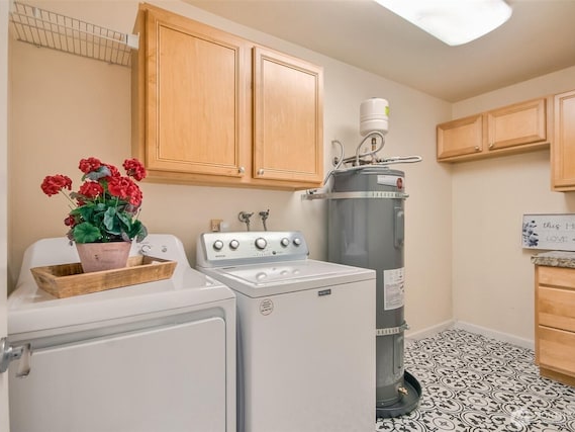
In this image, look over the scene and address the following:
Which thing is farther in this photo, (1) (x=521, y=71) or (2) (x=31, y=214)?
(1) (x=521, y=71)

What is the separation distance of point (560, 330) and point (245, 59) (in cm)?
280

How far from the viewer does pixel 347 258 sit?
2.11 meters

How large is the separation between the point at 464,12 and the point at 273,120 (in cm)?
122

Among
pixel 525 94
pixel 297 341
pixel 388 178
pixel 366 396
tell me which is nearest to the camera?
pixel 297 341

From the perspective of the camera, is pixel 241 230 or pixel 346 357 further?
pixel 241 230

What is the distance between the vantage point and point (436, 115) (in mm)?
3373

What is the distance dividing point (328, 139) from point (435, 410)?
79.9 inches

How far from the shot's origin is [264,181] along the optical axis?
5.92 feet

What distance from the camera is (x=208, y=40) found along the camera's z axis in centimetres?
158

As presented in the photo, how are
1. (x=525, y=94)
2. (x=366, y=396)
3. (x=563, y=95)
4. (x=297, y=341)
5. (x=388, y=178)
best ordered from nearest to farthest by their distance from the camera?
(x=297, y=341)
(x=366, y=396)
(x=388, y=178)
(x=563, y=95)
(x=525, y=94)

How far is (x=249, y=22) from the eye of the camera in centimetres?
209

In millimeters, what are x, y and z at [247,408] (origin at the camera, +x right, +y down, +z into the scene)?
(-160, 754, 1221)

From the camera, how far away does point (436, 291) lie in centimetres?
334

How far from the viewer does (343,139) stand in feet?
8.63

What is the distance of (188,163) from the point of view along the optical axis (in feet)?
4.98

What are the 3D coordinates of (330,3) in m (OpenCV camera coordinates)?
(0.26, -1.29, 1.90)

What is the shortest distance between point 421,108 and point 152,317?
3214 millimetres

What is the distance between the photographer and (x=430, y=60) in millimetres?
2561

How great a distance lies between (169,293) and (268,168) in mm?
969

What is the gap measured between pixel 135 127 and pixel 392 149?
2258mm

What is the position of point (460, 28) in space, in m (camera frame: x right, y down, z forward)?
(1.04, -1.13, 1.91)
